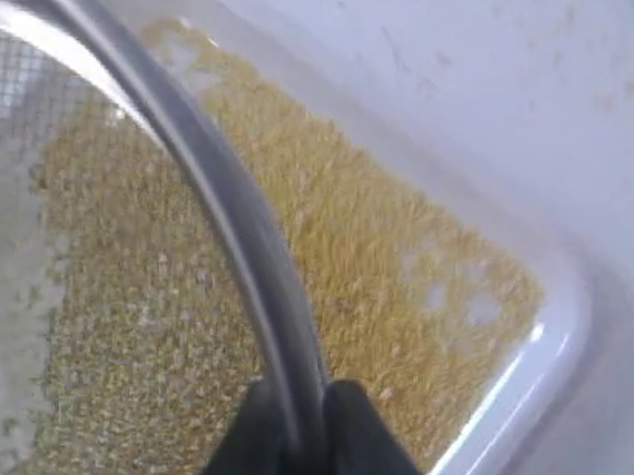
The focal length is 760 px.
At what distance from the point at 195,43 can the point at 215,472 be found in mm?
187

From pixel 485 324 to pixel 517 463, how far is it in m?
0.042

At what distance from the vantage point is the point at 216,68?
0.249 metres

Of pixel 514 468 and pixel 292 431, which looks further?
pixel 514 468

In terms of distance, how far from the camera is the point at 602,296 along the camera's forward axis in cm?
23.7

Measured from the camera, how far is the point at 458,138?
0.801 feet

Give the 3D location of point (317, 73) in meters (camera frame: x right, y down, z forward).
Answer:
(0.000, -0.053, 0.247)

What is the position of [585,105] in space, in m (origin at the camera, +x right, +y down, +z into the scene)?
(0.084, -0.041, 0.243)

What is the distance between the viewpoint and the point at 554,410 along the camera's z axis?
0.765ft

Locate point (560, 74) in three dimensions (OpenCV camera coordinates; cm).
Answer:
(7.7, -5.2, 24.5)

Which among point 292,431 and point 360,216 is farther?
point 360,216

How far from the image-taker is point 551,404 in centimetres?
23.3

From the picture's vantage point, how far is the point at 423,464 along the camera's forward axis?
0.230 m

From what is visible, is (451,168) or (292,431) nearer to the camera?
(292,431)

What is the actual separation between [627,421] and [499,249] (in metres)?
0.063

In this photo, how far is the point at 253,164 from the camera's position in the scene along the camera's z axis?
0.243 m

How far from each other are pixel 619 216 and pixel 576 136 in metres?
0.028

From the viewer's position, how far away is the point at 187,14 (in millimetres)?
253

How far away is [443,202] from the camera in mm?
239
